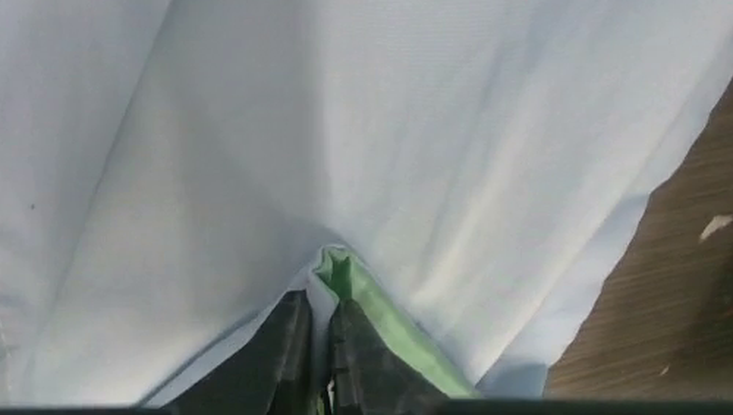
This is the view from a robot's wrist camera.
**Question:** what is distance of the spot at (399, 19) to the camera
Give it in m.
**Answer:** 0.129 metres

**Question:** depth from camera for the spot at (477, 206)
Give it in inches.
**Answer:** 6.2 inches

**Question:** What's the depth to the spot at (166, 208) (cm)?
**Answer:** 13.1 centimetres

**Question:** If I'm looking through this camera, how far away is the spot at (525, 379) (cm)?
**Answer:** 19.3 centimetres

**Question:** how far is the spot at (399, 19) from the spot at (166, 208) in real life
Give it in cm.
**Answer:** 6.2 centimetres

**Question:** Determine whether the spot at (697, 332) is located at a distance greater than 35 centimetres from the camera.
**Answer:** No

